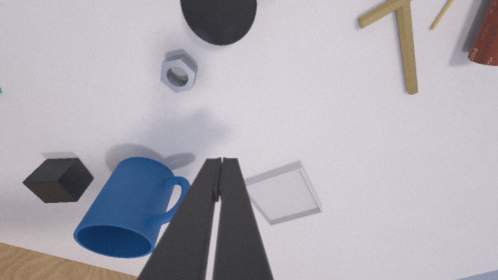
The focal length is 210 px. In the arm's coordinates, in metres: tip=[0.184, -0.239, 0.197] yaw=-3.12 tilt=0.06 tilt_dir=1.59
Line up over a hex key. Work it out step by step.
Hex key: pixel (404, 36)
Where the gripper would land: (233, 65)
Gap right in the picture ≈ 0.131 m
Gap up in the picture ≈ 0.022 m
Picture right, in the arm's axes = (cos(yaw), sin(yaw)) = (cos(-3.12), sin(-3.12)) = (-1.000, -0.022)
Picture up, in the arm's axes = (-sin(yaw), cos(yaw)) = (0.022, -1.000)
Move = gap right × picture right + gap up × picture up = 0.131 × (-1.000, -0.022) + 0.022 × (0.022, -1.000) = (-0.131, -0.025) m
New position = tip + move = (0.184, -0.239) + (-0.131, -0.025) = (0.053, -0.264) m
Distance to move = √((-0.131)² + (-0.025)²) = 0.133 m
Already lined up (within 0.02 m)? 0.133 ≥ 0.02, so no
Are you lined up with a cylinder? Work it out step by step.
Cylinder: pixel (219, 19)
Where the gripper would land: (233, 65)
Gap right in the picture ≈ -0.004 m
Gap up in the picture ≈ 0.040 m
Picture right, in the arm's axes = (cos(yaw), sin(yaw)) = (cos(-3.12), sin(-3.12)) = (-1.000, -0.022)
Picture up, in the arm's axes = (-sin(yaw), cos(yaw)) = (0.022, -1.000)
Move = gap right × picture right + gap up × picture up = -0.004 × (-1.000, -0.022) + 0.040 × (0.022, -1.000) = (0.005, -0.040) m
New position = tip + move = (0.184, -0.239) + (0.005, -0.040) = (0.189, -0.279) m
Distance to move = √(0.005² + (-0.040)²) = 0.040 m
Lined up (within 0.02 m)? 0.040 ≥ 0.02, so no
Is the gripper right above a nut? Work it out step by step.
Nut: pixel (173, 79)
Where the gripper would land: (233, 65)
Gap right in the picture ≈ -0.051 m
Gap up in the picture ≈ -0.010 m
Picture right, in the arm's axes = (cos(yaw), sin(yaw)) = (cos(-3.12), sin(-3.12)) = (-1.000, -0.022)
Picture up, in the arm's axes = (-sin(yaw), cos(yaw)) = (0.022, -1.000)
Move = gap right × picture right + gap up × picture up = -0.051 × (-1.000, -0.022) + (-0.010) × (0.022, -1.000) = (0.051, 0.011) m
New position = tip + move = (0.184, -0.239) + (0.051, 0.011) = (0.235, -0.228) m
Distance to move = √(0.051² + 0.011²) = 0.052 m
Lined up (within 0.02 m)? 0.052 ≥ 0.02, so no
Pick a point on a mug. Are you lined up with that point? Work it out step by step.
Mug: pixel (131, 209)
Where the gripper would land: (233, 65)
Gap right in the picture ≈ -0.098 m
Gap up in the picture ≈ -0.110 m
Picture right, in the arm's axes = (cos(yaw), sin(yaw)) = (cos(-3.12), sin(-3.12)) = (-1.000, -0.022)
Picture up, in the arm's axes = (-sin(yaw), cos(yaw)) = (0.022, -1.000)
Move = gap right × picture right + gap up × picture up = -0.098 × (-1.000, -0.022) + (-0.110) × (0.022, -1.000) = (0.096, 0.112) m
New position = tip + move = (0.184, -0.239) + (0.096, 0.112) = (0.280, -0.127) m
Distance to move = √(0.096² + 0.112²) = 0.148 m
Lined up (within 0.02 m)? 0.148 ≥ 0.02, so no
